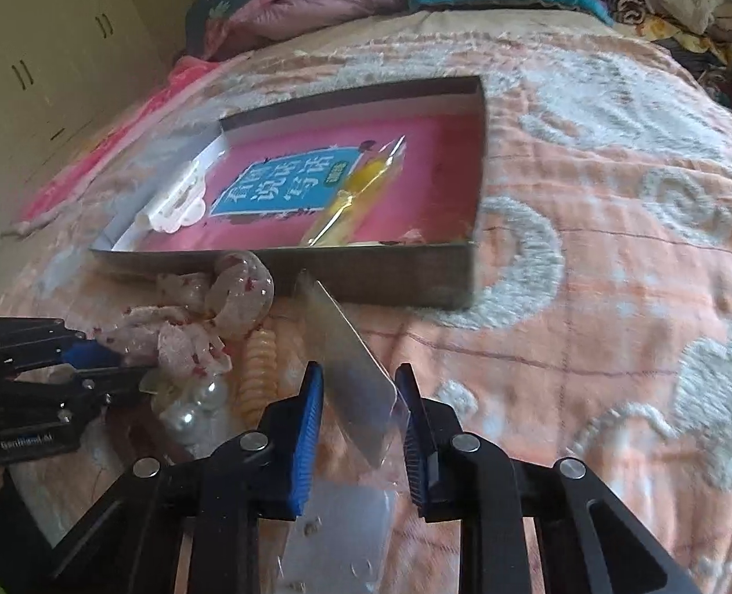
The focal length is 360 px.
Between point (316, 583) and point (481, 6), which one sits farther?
point (481, 6)

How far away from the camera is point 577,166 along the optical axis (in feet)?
0.661

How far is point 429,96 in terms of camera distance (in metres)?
0.284

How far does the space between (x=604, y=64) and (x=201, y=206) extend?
0.546 meters

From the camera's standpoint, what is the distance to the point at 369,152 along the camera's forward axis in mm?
271

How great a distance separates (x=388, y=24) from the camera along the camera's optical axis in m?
0.774

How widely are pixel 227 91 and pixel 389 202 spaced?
585 millimetres

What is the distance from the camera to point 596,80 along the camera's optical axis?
0.305m

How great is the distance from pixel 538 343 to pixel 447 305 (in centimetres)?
4.5

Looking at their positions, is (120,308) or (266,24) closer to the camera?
(120,308)

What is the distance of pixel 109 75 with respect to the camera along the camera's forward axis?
5.593 feet

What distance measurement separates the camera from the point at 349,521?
11.0 centimetres

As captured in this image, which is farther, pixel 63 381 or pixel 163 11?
pixel 163 11

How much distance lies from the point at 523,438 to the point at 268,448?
9.7cm

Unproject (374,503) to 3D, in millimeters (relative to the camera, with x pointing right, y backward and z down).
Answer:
(3, -112, 74)

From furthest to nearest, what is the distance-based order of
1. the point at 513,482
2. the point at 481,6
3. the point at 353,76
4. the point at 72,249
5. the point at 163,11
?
the point at 163,11, the point at 481,6, the point at 353,76, the point at 72,249, the point at 513,482

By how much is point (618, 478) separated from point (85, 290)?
0.412m

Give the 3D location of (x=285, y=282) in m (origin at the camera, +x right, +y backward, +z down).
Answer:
(-0.042, -0.181, -0.007)

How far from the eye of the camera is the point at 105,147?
0.640m

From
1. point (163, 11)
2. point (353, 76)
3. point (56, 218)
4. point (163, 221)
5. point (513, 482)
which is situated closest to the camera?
point (513, 482)

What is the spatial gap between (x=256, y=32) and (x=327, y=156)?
1.190 metres

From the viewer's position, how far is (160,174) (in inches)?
11.97

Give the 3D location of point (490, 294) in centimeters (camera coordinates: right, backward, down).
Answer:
(5.8, -16.1, -0.1)
